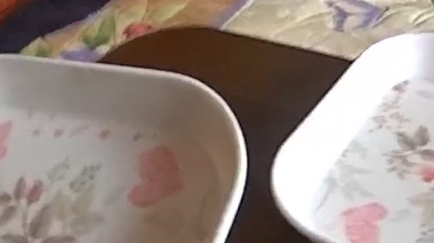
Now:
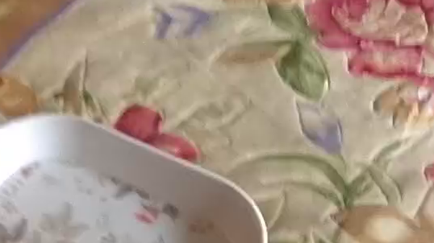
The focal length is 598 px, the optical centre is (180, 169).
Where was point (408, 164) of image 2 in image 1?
out of view
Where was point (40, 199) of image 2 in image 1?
[431, 110]
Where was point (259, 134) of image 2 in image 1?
out of view
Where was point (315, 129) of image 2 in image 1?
out of view
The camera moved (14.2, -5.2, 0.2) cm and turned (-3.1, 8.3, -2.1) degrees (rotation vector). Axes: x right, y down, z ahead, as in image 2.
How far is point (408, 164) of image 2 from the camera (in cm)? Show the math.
Match in image 1: out of view, so can't triangulate
Depth ≈ 64.1 cm
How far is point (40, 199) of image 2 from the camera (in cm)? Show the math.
Match in image 1: (431, 110)
Lens distortion: too large to triangulate
Depth ≈ 26.6 cm
